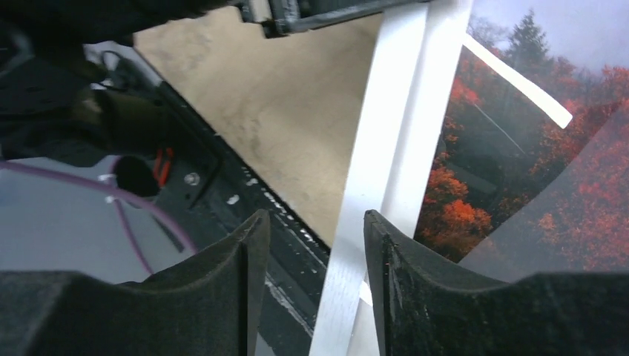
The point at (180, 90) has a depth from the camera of 14 in.
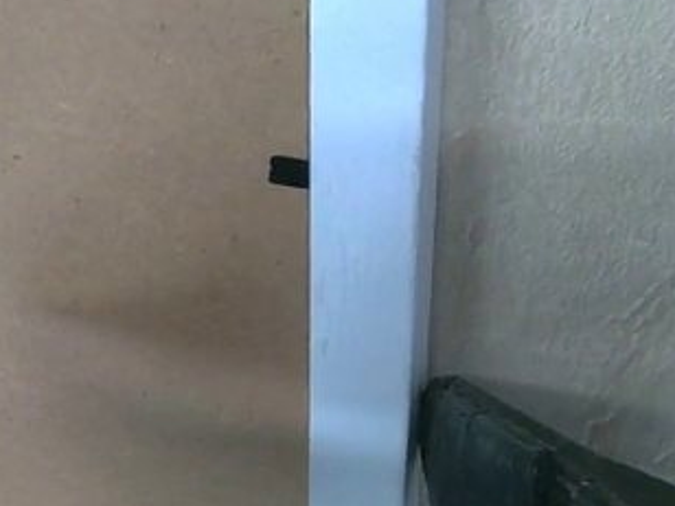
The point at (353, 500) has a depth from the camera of 6 in.
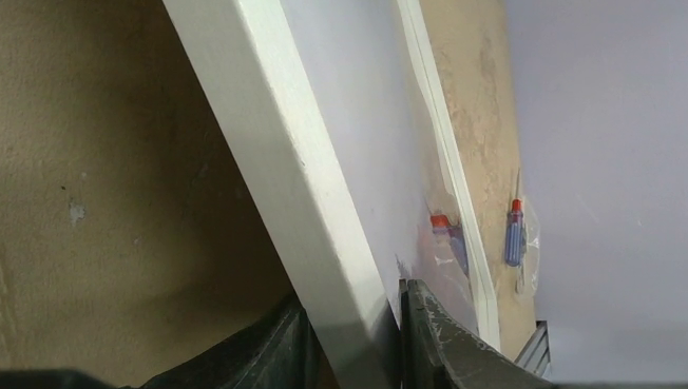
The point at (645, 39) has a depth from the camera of 26 in.
